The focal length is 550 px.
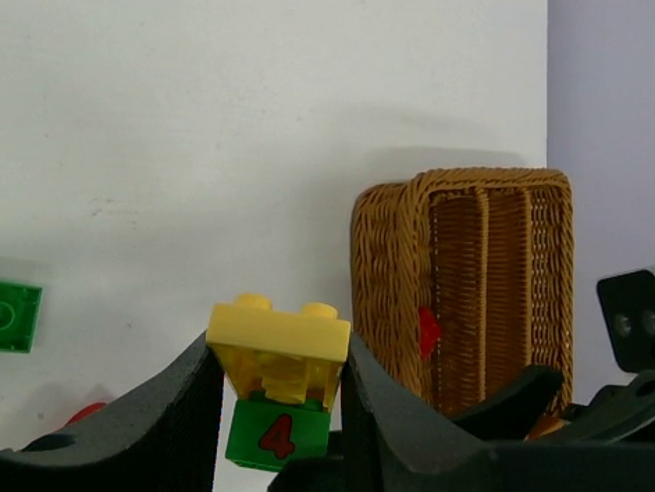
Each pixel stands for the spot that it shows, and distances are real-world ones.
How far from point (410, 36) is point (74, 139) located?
0.313 meters

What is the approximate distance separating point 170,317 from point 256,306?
20.8cm

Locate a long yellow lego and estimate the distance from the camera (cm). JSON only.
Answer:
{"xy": [278, 335], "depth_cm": 12.0}

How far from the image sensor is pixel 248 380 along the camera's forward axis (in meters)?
0.152

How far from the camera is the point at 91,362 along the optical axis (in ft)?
0.929

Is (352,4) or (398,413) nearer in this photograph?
(398,413)

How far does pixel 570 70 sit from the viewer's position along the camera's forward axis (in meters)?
0.689

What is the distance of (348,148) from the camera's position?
0.426 metres

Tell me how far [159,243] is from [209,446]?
211mm

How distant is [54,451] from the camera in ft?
0.217

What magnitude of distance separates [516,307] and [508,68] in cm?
26.4

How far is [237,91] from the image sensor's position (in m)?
0.350

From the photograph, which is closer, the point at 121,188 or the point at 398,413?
the point at 398,413

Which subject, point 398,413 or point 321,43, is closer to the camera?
point 398,413

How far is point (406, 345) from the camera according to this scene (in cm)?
38.7

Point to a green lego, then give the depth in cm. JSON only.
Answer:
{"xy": [276, 435], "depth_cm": 16.6}

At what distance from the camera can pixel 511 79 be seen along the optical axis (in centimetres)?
61.3

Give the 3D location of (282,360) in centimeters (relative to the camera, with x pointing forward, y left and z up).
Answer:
(12.6, 1.0, -2.7)

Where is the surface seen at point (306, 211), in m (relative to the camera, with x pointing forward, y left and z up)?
(0.395, 0.015, 0.024)

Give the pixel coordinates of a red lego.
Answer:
(427,331)
